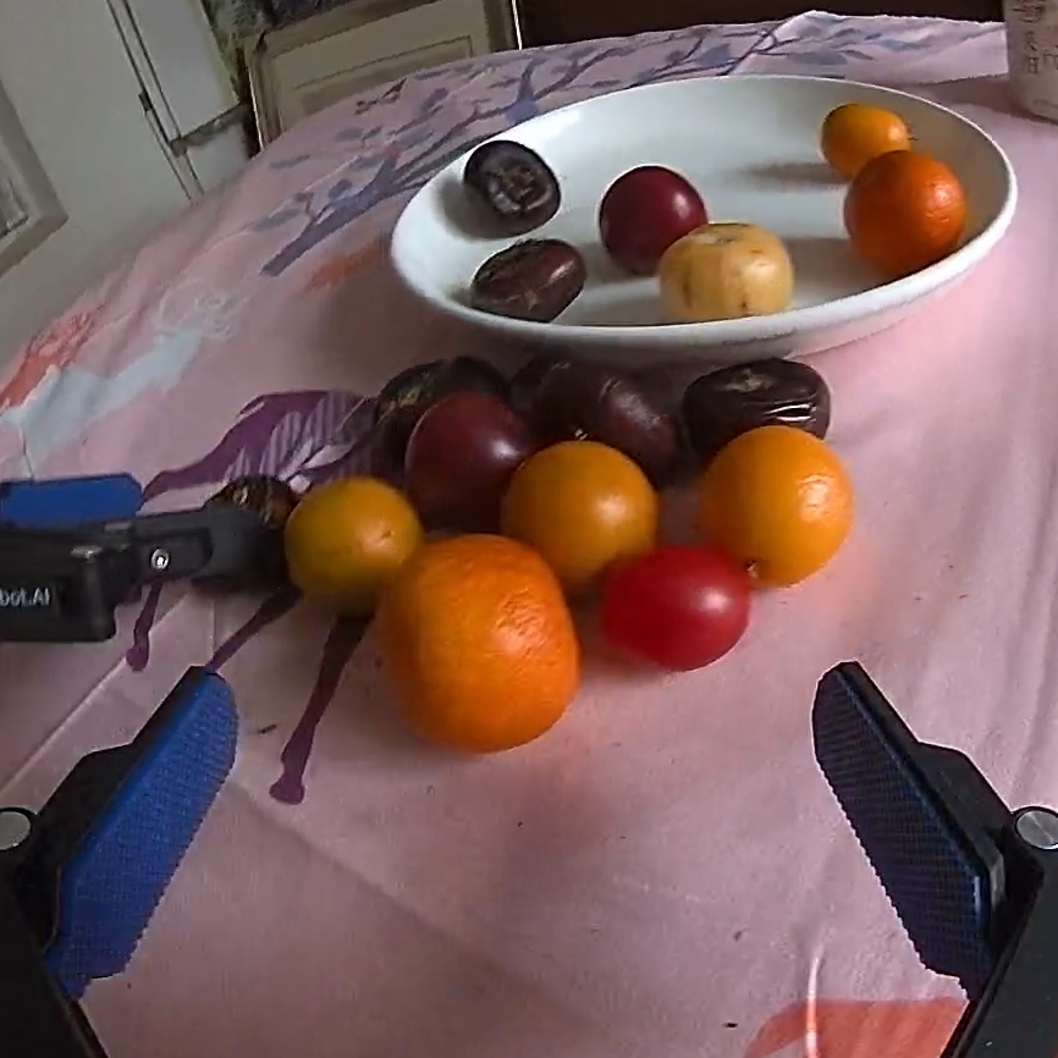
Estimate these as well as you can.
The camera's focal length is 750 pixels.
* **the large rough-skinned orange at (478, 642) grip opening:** 0.038m.
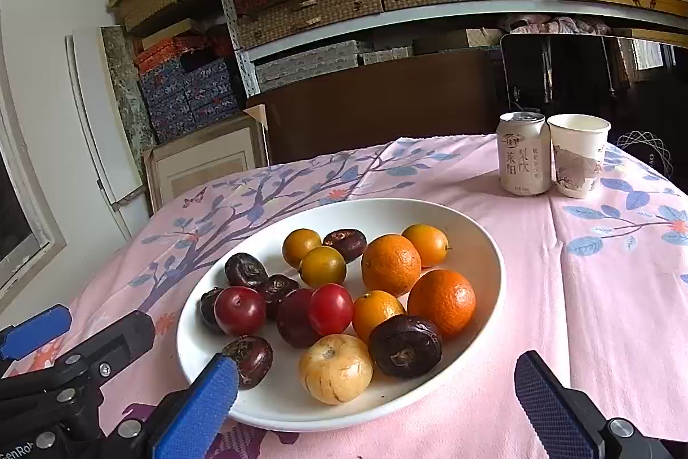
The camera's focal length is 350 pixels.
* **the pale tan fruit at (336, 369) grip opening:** 0.040m.
